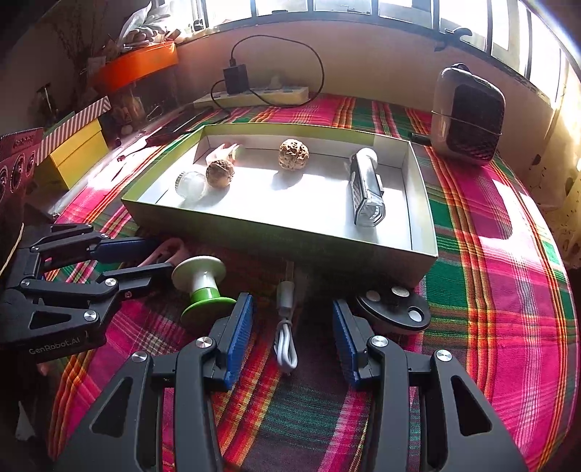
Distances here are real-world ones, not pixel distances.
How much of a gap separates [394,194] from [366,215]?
57 millimetres

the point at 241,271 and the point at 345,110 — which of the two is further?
the point at 345,110

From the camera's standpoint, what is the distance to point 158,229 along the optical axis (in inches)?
6.64

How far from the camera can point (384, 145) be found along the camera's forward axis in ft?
0.655

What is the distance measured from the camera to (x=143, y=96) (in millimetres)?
386

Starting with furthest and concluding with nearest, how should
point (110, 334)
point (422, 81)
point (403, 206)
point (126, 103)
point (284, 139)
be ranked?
point (126, 103), point (422, 81), point (284, 139), point (403, 206), point (110, 334)

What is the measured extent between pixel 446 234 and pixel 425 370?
13.8 cm

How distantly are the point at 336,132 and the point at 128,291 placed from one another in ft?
0.741

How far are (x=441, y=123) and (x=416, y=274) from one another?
23.2 centimetres

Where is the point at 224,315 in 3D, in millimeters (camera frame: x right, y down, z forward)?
(-35, 38, 112)

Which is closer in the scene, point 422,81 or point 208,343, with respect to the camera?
point 208,343

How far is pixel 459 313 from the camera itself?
0.112 m

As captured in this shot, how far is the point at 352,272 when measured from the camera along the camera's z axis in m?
0.132

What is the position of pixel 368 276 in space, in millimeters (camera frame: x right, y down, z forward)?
(49, 20, 131)

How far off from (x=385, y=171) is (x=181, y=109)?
0.565 m

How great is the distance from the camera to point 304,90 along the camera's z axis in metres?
0.376

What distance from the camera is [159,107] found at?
0.451 metres

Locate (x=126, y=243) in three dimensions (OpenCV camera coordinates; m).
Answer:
(-0.120, -0.001, 0.133)

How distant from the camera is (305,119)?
315 millimetres

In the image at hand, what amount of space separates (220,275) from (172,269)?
3.6 cm

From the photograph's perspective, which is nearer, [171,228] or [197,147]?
[171,228]

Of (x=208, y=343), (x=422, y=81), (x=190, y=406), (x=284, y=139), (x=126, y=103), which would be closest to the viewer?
(x=190, y=406)

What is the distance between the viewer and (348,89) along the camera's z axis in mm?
415
